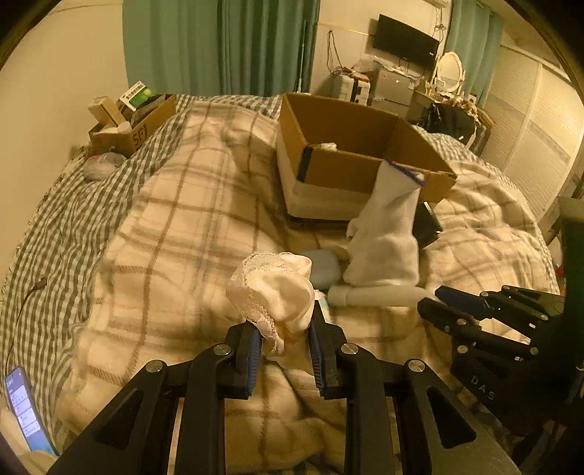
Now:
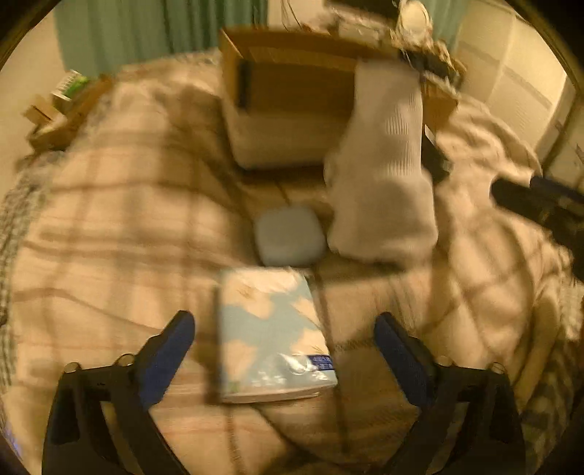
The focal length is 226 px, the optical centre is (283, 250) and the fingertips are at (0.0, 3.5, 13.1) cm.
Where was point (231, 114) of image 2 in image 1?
[289, 177]
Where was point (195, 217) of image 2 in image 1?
[255, 245]
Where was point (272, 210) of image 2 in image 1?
[306, 249]
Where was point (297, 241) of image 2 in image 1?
[322, 273]
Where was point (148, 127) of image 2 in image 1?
[221, 167]
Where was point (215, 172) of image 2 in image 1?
[270, 214]
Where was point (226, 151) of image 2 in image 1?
[279, 200]
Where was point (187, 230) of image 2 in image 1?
[250, 253]
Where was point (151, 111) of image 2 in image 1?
[222, 152]
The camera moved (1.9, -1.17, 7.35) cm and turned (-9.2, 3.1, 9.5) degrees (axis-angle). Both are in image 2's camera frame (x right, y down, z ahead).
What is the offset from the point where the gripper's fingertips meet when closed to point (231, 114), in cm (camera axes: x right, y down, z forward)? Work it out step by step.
In image 1: (289, 177)
Lens distortion: too large to triangulate
Depth by eye: about 13.6 cm
Right of the camera: about -3.7 cm
Down from the camera: about -9.6 cm
From the fingertips = (right, down, depth) - fingertips = (-3.7, -9.6, 13.6) - (0.0, 3.5, 13.1) = (-3.7, -13.1, 0.5) cm
If I closed now, would that point be between the fingertips? no
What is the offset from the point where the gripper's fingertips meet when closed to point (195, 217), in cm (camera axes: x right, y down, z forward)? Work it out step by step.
In image 1: (255, 245)
Lens distortion: too large to triangulate
Depth by eye: about 14.4 cm
Right of the camera: about -6.0 cm
Down from the camera: about -2.2 cm
From the fingertips = (right, down, depth) - fingertips = (-6.0, -2.2, 14.4) - (0.0, 3.5, 13.1) = (-6.0, -5.7, 1.3) cm
If I closed now, would that point be between the fingertips? no
